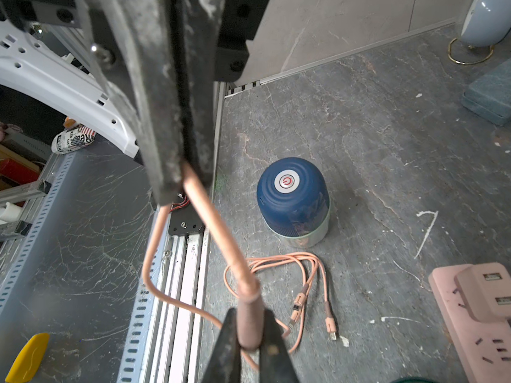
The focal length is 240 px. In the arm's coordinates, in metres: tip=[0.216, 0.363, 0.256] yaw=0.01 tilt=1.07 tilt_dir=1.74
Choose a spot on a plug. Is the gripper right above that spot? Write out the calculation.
Plug: at (250, 302)
Going straight down, the gripper lands at: (255, 319)
Gap right in the picture: about 0.007 m, after correcting for the viewing angle (in raw pixels, the point is left of the landing spot)
Gap up in the picture: about 0.001 m
Picture right, in the arm's axes = (cos(yaw), sin(yaw)) = (cos(0.01), sin(0.01)) = (1.000, 0.010)
Picture up, in the arm's axes = (-sin(yaw), cos(yaw)) = (-0.010, 1.000)
Move = gap right * picture right + gap up * picture up = 0.007 * (1.000, 0.010) + 0.001 * (-0.010, 1.000) = (0.007, 0.001) m
Target = tip + move = (0.216, 0.363) + (0.007, 0.001) = (0.223, 0.364) m
Distance to move = sqrt(0.007^2 + 0.001^2) = 0.007 m
Lined up (within 0.02 m)? 0.007 < 0.02, so yes
